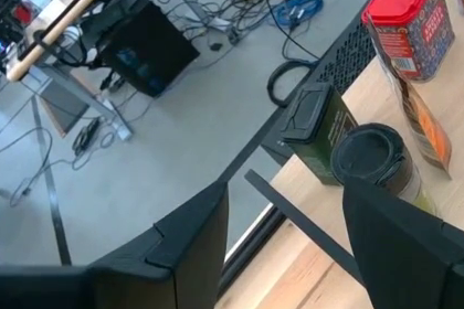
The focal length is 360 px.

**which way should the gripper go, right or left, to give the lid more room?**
Left.

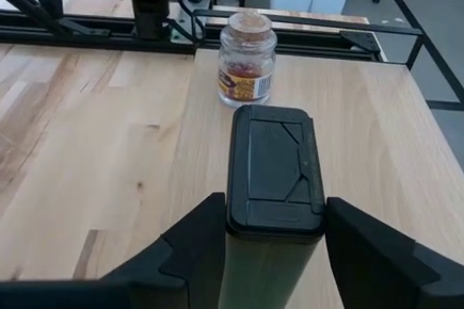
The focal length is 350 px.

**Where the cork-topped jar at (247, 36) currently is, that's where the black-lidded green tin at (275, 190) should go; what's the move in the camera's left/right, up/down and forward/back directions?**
Left 9 millimetres; up 89 millimetres; forward 118 millimetres.

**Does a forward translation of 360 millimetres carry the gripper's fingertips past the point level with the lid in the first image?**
Yep.

